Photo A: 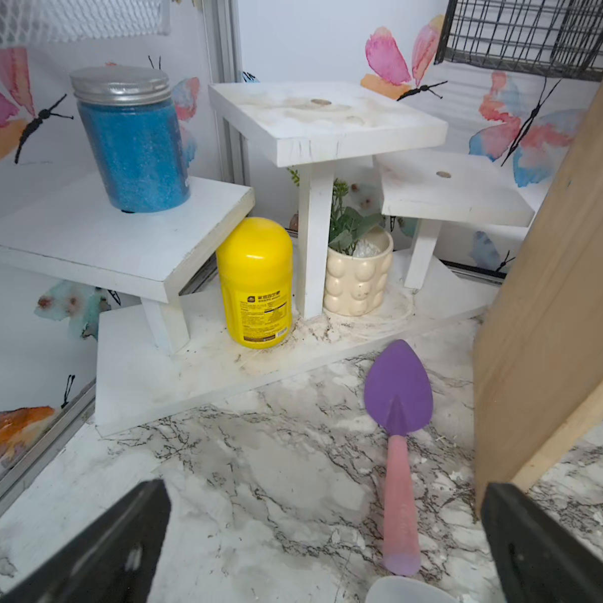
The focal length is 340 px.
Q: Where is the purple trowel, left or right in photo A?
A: Right
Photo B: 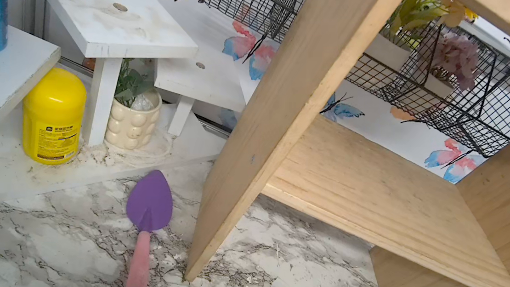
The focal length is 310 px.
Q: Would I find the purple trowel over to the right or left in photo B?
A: Left
